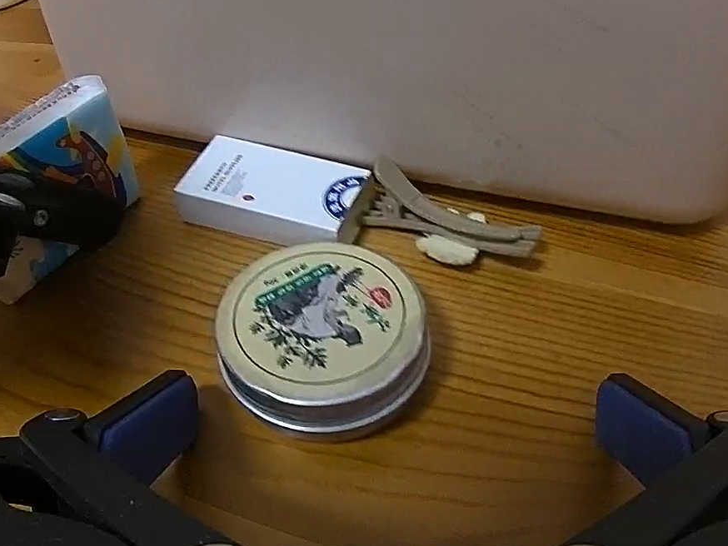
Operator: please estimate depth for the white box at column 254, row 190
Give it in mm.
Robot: 195 millimetres
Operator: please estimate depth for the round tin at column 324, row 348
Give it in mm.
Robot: 144 millimetres
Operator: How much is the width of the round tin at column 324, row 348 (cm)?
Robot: 5.1 centimetres
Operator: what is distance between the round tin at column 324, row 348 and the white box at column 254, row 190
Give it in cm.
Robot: 7.2 centimetres
